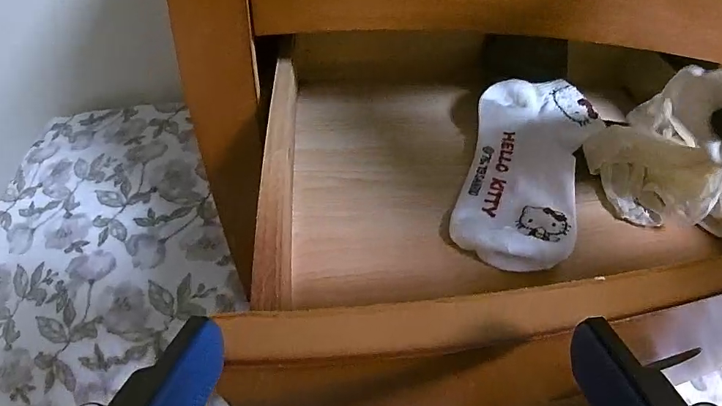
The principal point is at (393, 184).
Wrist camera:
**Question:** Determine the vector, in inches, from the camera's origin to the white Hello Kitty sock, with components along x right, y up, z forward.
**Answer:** (3.2, -0.2, 11.5)

